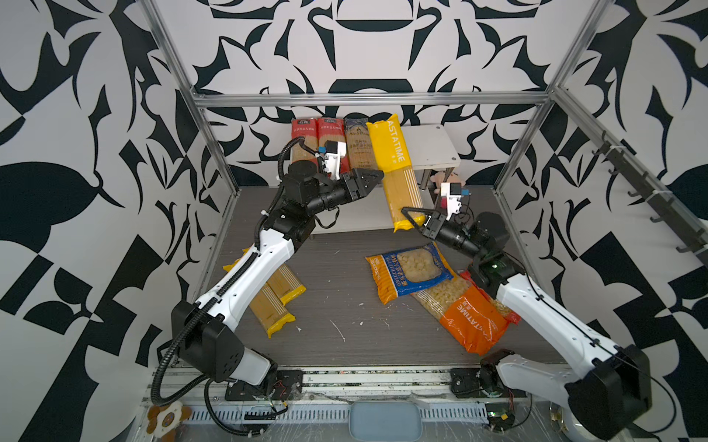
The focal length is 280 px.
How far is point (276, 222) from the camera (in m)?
0.547
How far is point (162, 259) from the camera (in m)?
0.831
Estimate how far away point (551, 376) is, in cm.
51.8
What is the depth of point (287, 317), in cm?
85.5
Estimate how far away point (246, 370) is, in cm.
56.9
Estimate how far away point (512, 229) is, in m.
1.157
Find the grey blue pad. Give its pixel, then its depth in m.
(369, 419), 0.680 m
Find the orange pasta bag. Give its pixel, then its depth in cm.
(469, 315), 84.8 cm
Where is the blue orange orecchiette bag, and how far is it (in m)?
(396, 274), 0.915 m
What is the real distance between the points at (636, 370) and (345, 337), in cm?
63.2
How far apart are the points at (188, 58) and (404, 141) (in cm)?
72.7
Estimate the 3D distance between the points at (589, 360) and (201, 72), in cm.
118.8
